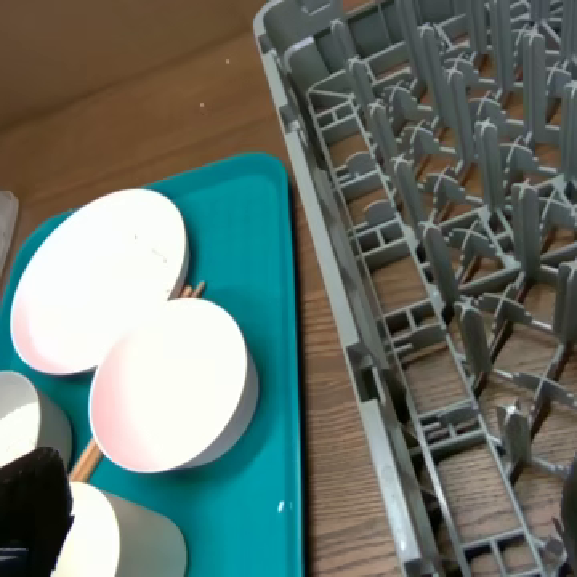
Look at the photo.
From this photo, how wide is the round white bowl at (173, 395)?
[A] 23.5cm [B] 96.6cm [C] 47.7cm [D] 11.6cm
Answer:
D
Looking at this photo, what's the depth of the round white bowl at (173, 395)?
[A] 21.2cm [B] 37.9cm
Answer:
B
